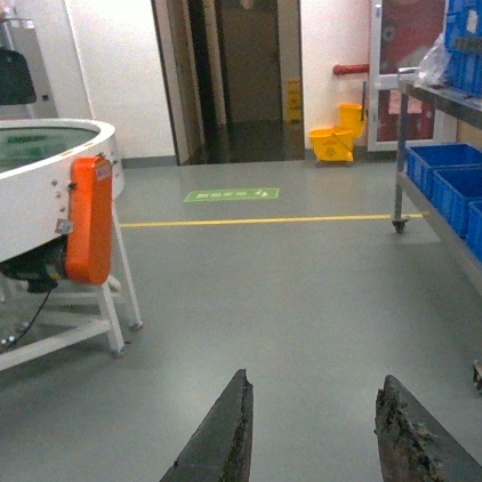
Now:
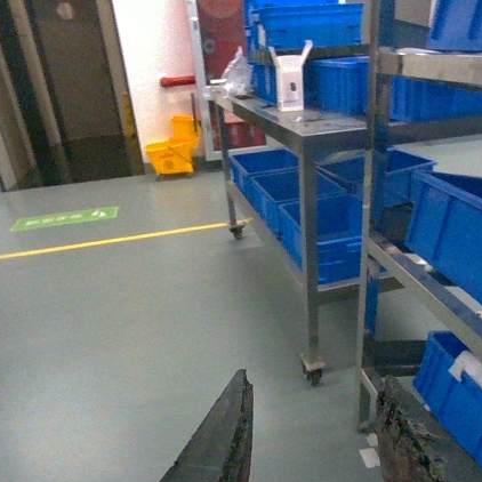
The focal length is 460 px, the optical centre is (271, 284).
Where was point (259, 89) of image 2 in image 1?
[456, 79]
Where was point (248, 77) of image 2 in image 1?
[443, 65]
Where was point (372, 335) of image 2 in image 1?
out of view
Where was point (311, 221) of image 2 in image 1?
out of view
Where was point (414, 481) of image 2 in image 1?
on the gripper
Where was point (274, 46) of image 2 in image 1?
out of view
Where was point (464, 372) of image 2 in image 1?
out of view
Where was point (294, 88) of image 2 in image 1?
out of view
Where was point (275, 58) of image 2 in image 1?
out of view
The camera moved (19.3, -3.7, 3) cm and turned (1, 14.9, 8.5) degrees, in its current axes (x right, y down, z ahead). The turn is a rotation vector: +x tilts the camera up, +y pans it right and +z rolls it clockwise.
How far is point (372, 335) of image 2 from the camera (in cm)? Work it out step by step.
In image 1: out of view, so can't triangulate
Depth: about 128.4 cm
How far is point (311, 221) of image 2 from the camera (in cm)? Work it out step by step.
In image 1: out of view, so can't triangulate
Depth: about 136.5 cm
